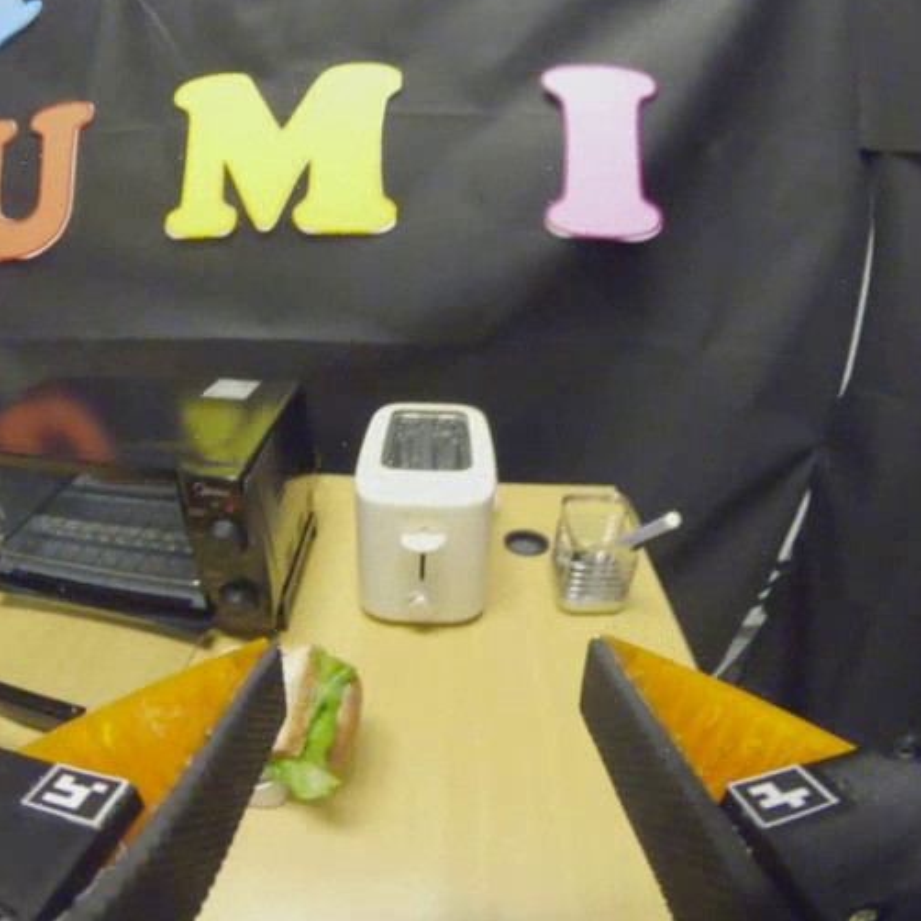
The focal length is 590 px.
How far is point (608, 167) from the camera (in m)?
0.711
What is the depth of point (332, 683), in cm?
30.9
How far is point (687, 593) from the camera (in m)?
0.941
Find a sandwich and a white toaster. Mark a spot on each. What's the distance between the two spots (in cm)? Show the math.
Sandwich: pixel (307, 764), depth ≈ 26.2 cm
White toaster: pixel (430, 470), depth ≈ 48.2 cm
Difference across the image ≈ 17.7 cm
Depth difference = 48.2 - 26.2 = 22.0 cm
Distance = √(difference across the image² + depth difference²) = √(17.7² + 22.0²) = 28.2 cm
